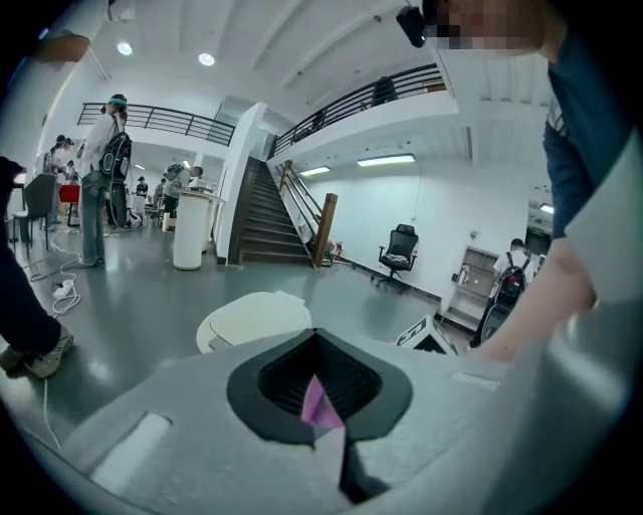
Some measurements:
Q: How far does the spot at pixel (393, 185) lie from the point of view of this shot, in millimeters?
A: 2846mm.
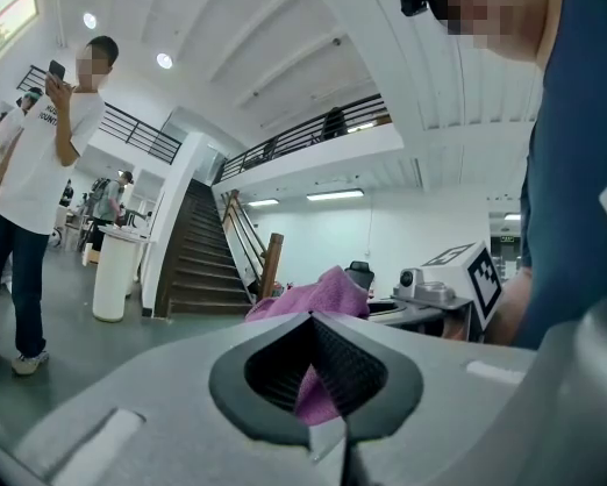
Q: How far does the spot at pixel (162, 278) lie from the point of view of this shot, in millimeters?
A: 1534mm.
